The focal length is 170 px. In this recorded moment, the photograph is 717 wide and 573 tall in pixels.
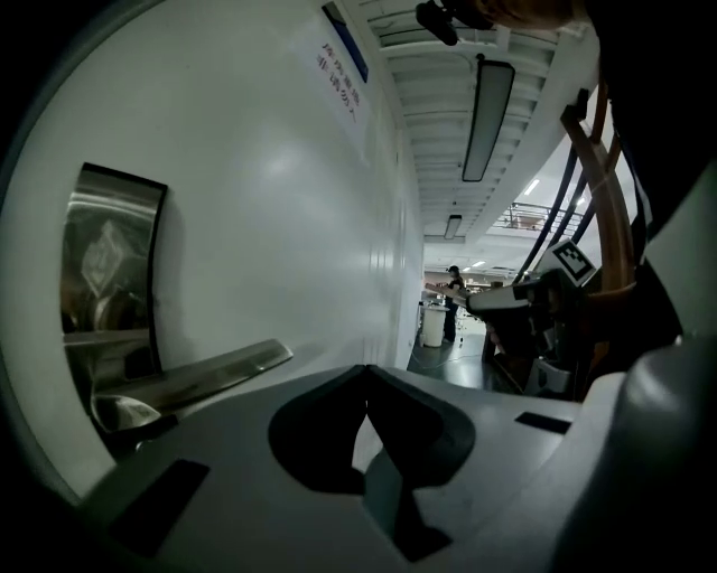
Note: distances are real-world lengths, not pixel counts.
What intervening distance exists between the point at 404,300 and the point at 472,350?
100.60 inches

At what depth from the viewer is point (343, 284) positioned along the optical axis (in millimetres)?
344

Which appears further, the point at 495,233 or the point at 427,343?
the point at 495,233

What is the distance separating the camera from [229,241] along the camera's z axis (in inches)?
5.20

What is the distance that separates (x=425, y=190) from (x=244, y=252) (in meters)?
2.73

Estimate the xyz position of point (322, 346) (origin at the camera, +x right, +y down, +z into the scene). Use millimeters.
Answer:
(-68, 109, 285)

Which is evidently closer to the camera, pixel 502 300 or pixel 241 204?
pixel 241 204

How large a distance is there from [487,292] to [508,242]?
207.60 inches

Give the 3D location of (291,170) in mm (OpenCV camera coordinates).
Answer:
(-90, -150, 189)

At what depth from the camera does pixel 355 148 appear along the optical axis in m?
0.34

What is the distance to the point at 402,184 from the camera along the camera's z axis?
0.85 meters

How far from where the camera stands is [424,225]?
137.94 inches

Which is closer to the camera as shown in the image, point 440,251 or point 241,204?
point 241,204

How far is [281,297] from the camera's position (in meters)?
0.20

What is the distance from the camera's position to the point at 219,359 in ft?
0.28

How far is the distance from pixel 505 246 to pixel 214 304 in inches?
217.36

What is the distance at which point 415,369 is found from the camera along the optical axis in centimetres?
206.8

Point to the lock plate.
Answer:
(105, 269)

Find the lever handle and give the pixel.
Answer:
(197, 378)
